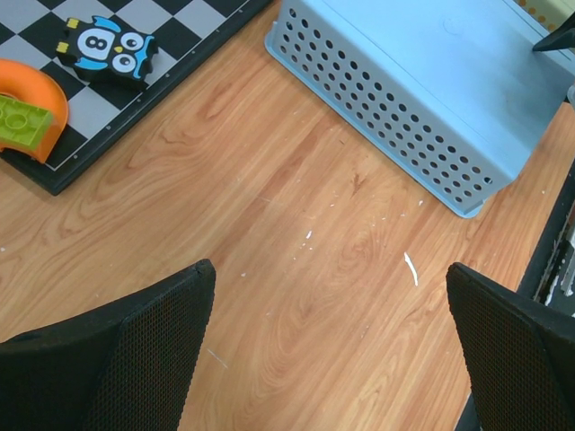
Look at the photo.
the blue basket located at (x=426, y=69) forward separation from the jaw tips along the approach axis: 25 centimeters
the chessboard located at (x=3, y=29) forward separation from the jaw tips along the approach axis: 24 centimeters
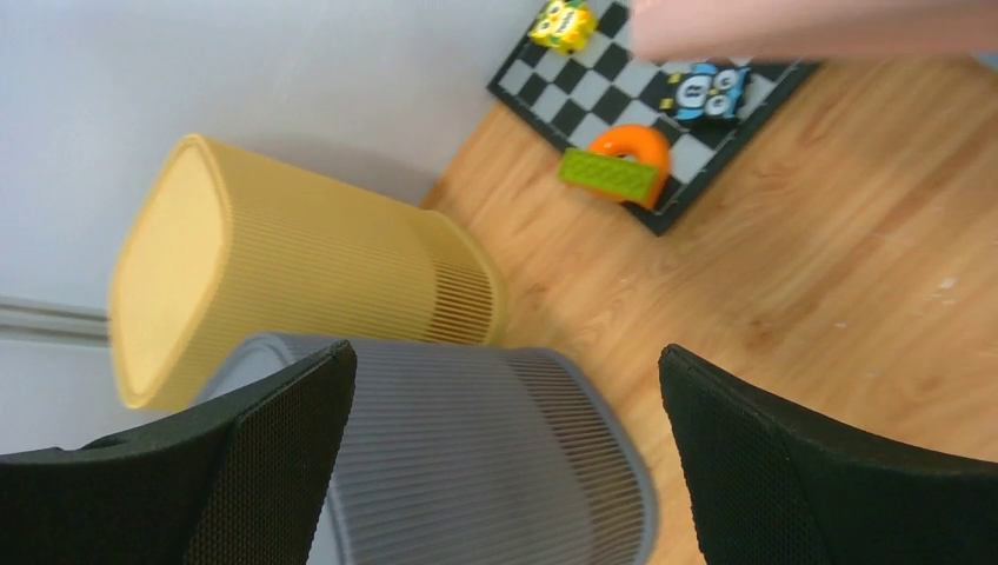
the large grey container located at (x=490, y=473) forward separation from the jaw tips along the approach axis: 3 centimeters
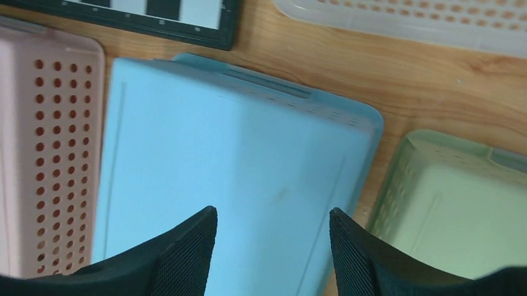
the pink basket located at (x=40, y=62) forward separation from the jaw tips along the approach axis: 16 centimeters
